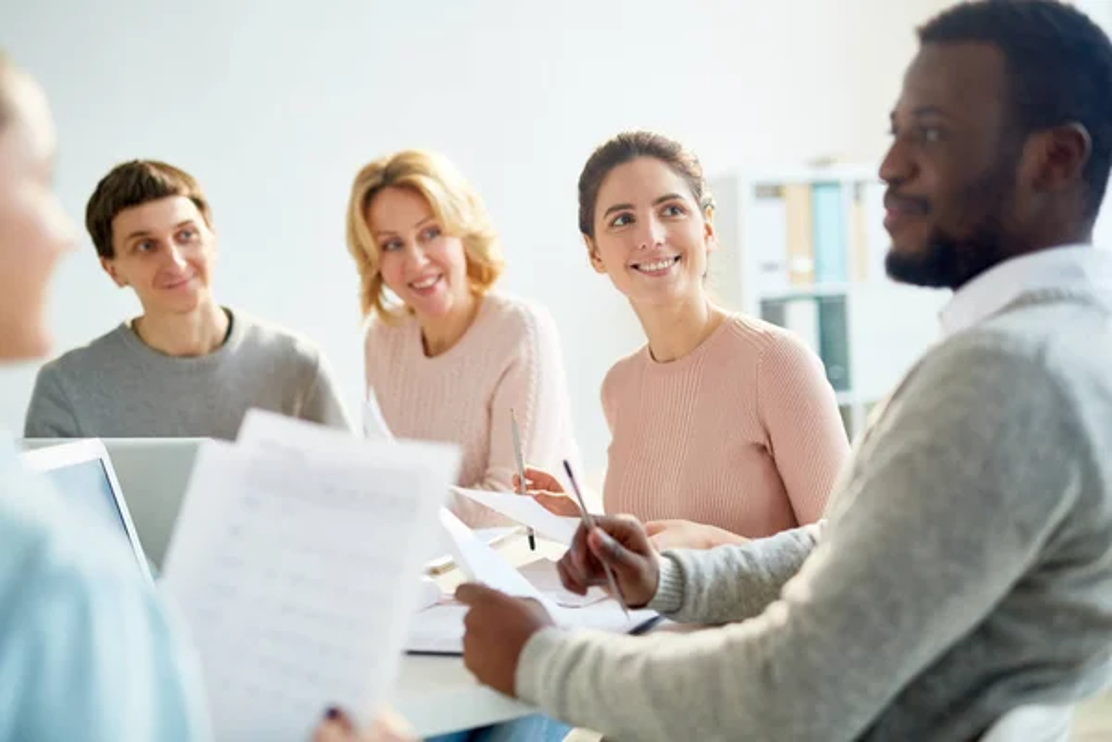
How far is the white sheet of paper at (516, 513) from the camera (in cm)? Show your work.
Opposite edges: (453, 486), (571, 542)
Actual size ≈ 15.0 cm
Apparent size = sqrt((571 - 453)^2 + (542 - 486)^2) = 131 px
Focal length ≈ 1270 px
Distance = focal length * actual size / apparent size = 1270 * 15.0 / 131 = 145.4 cm
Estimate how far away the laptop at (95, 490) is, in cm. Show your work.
Opposite edges: (22, 452), (153, 580)
Actual size ≈ 21.5 cm
Apparent size = sqrt((153 - 22)^2 + (580 - 452)^2) = 183 px
Distance = focal length * actual size / apparent size = 1270 * 21.5 / 183 = 149.2 cm
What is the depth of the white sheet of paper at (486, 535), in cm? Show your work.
Opposite edges: (425, 572), (521, 528)
Actual size ≈ 16.5 cm
Apparent size = sqrt((521 - 425)^2 + (572 - 528)^2) = 106 px
Distance = focal length * actual size / apparent size = 1270 * 16.5 / 106 = 197.7 cm
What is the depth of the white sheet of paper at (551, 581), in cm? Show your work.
Opposite edges: (518, 569), (609, 598)
Actual size ≈ 12.5 cm
Apparent size = sqrt((609 - 518)^2 + (598 - 569)^2) = 96 px
Distance = focal length * actual size / apparent size = 1270 * 12.5 / 96 = 165.4 cm
